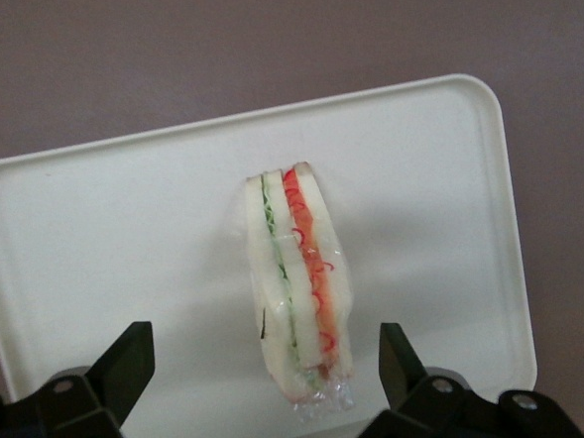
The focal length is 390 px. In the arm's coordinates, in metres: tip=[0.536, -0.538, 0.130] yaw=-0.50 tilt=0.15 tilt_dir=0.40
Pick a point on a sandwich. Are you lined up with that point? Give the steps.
Sandwich: at (297, 284)
Going straight down, the gripper lands at: (267, 295)
Gap right in the picture ≈ 0.016 m
Gap up in the picture ≈ 0.006 m
Picture right, in the arm's axes = (cos(yaw), sin(yaw)) = (cos(-0.50), sin(-0.50)) = (0.878, -0.479)
Picture up, in the arm's axes = (-sin(yaw), cos(yaw)) = (0.479, 0.878)
Move = gap right × picture right + gap up × picture up = 0.016 × (0.878, -0.479) + 0.006 × (0.479, 0.878) = (0.017, -0.002) m
Target = tip + move = (0.536, -0.538) + (0.017, -0.002) = (0.553, -0.540) m
Distance to move = √(0.017² + (-0.002)²) = 0.017 m
Lined up (within 0.02 m)? 0.017 < 0.02, so yes
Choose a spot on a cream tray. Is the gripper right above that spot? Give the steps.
Cream tray: at (127, 220)
Going straight down, the gripper lands at: (267, 295)
Gap right in the picture ≈ -0.096 m
Gap up in the picture ≈ 0.039 m
Picture right, in the arm's axes = (cos(yaw), sin(yaw)) = (cos(-0.50), sin(-0.50)) = (0.878, -0.479)
Picture up, in the arm's axes = (-sin(yaw), cos(yaw)) = (0.479, 0.878)
Move = gap right × picture right + gap up × picture up = -0.096 × (0.878, -0.479) + 0.039 × (0.479, 0.878) = (-0.066, 0.080) m
Target = tip + move = (0.536, -0.538) + (-0.066, 0.080) = (0.470, -0.458) m
Distance to move = √((-0.066)² + 0.080²) = 0.104 m
Lined up (within 0.02 m)? 0.104 ≥ 0.02, so no
